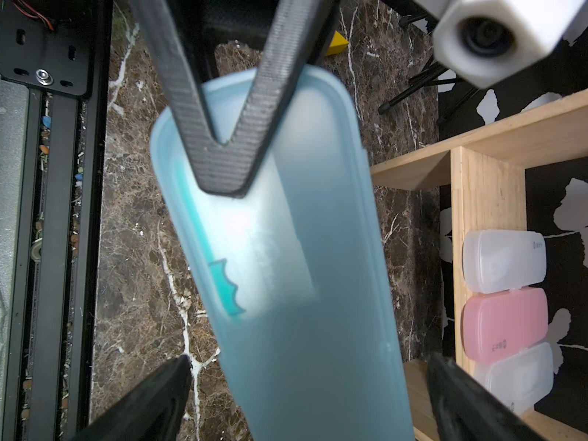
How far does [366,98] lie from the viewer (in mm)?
543

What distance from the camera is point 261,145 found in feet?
0.28

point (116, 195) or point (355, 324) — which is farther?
point (116, 195)

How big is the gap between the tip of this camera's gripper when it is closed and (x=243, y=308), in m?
0.03

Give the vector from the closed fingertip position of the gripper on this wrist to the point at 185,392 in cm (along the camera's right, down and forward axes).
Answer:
(-4.6, 0.8, 0.1)

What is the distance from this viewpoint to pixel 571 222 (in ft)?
1.43

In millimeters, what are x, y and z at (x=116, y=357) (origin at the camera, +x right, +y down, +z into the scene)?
(-215, 156, 308)

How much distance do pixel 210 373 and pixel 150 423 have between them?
1.069ft

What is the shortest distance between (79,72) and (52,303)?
0.25m

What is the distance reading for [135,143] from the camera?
0.33 meters

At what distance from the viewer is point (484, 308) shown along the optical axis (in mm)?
288

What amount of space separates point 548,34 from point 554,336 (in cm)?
63.3

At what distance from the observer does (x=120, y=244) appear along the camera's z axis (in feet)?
1.04

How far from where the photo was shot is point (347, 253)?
0.307 ft

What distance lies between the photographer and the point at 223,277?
0.312ft

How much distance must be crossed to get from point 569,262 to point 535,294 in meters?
0.17

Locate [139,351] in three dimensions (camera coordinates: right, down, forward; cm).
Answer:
(-19.5, 15.4, 31.8)

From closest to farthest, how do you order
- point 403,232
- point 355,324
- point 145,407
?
point 145,407, point 355,324, point 403,232

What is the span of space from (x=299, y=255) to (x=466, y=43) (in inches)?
3.38

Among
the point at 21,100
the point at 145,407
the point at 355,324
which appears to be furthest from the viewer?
the point at 21,100

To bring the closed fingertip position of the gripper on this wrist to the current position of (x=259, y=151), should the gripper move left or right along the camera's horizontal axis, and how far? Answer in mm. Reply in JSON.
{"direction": "left", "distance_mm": 17}

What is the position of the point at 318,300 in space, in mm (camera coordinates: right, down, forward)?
(10, 29, 95)

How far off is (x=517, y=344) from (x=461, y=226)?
0.18m

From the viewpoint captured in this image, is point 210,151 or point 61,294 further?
point 61,294

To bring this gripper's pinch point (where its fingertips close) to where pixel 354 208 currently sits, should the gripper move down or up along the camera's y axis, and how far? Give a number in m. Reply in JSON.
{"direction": "up", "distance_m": 0.057}

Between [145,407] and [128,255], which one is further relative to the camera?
[128,255]

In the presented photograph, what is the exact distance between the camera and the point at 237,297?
0.10 meters
